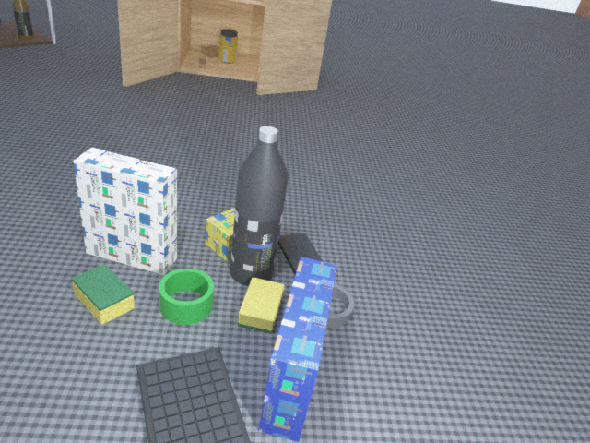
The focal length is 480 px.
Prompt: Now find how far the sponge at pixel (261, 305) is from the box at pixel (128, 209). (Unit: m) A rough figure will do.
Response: 0.29 metres.

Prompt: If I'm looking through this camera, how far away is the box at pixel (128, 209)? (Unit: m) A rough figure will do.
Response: 0.85 metres.

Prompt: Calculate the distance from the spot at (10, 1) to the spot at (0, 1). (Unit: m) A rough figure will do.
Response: 0.04 metres.

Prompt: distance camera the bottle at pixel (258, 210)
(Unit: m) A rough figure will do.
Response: 0.83 metres.

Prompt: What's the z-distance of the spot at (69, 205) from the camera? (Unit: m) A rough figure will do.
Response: 1.06 metres.

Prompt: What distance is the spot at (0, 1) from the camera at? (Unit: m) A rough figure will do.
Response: 2.27 metres.

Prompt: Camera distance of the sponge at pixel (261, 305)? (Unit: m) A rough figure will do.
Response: 0.84 metres.

